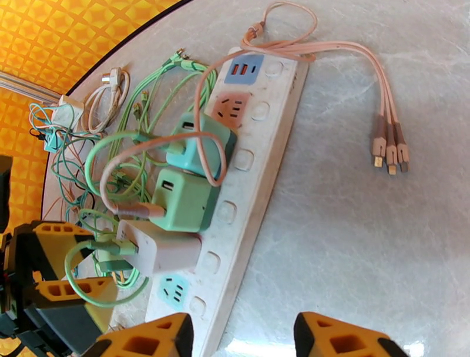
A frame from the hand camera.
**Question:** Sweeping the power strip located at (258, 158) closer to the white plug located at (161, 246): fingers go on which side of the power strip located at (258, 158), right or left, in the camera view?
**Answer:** Right

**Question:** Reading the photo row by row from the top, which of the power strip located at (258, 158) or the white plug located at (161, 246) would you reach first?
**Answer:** The power strip

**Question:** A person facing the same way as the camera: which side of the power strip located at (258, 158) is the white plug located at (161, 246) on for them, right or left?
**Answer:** Left

